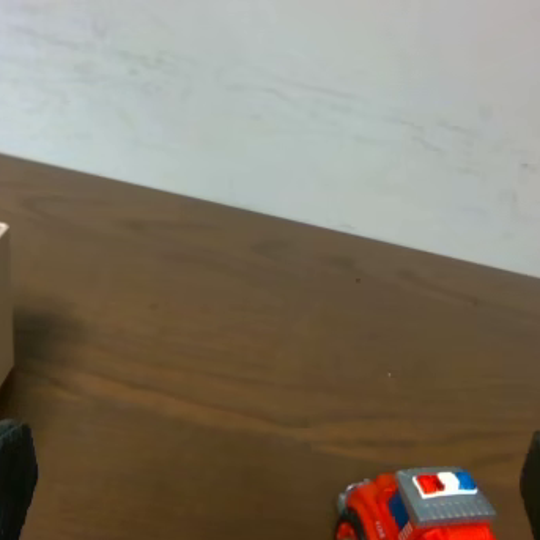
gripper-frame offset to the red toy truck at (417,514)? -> Right by 63 millimeters; down by 110 millimeters; forward by 86 millimeters.
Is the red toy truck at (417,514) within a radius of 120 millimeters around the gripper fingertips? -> No.
